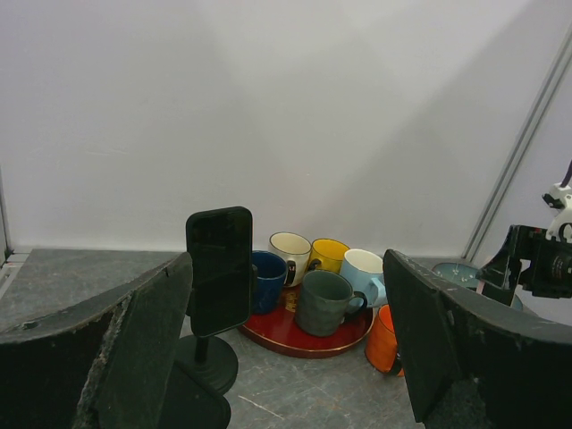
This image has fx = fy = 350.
1. How do the surface at 152,106 and the surface at 153,338 compare, which is closer to the camera?
A) the surface at 153,338
B) the surface at 152,106
A
2. Checking: how far is the surface at 316,363 from my camera right now?
A) 30.8 cm
B) 103.3 cm
C) 56.4 cm
D) 16.8 cm
C
3. Find the depth of the surface at 264,326.
A) 168.9 cm
B) 60.7 cm
C) 101.2 cm
D) 281.7 cm
B
4. Quick check: how far is the surface at 252,317 from the surface at 153,338?
A) 34.3 cm
B) 53.6 cm
B
